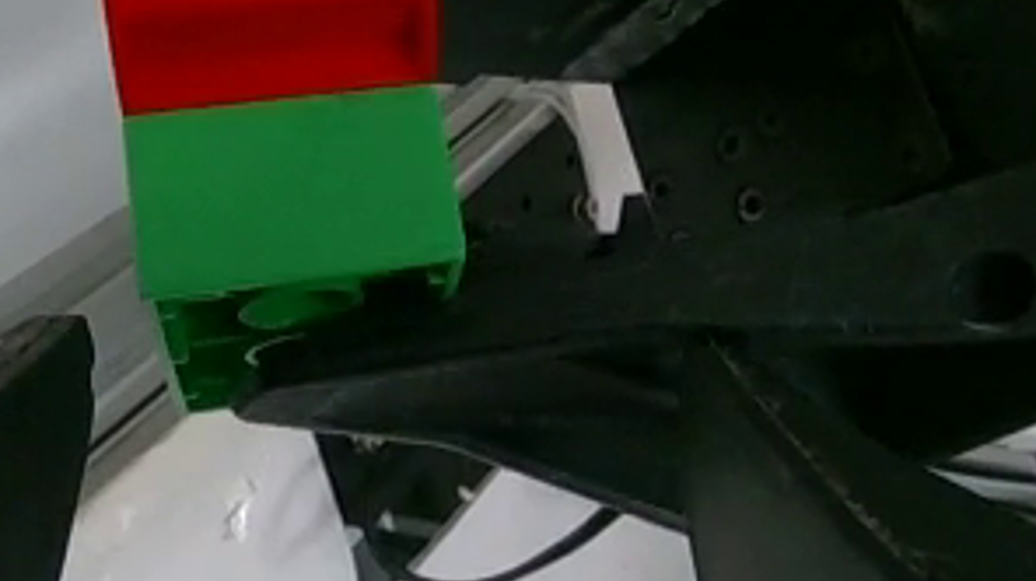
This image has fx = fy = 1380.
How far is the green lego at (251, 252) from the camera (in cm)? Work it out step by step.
Physical size ~ 3.1 cm
Edge pixels: (137, 265), (460, 231)
Apparent size = sqrt((460 - 137)**2 + (265 - 231)**2) = 325 px
Depth = focal length * physical size / apparent size = 1380 * 3.1 / 325 = 13.2 cm
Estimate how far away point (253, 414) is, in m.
0.155
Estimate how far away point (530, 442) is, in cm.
17.2
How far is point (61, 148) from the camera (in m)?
0.380
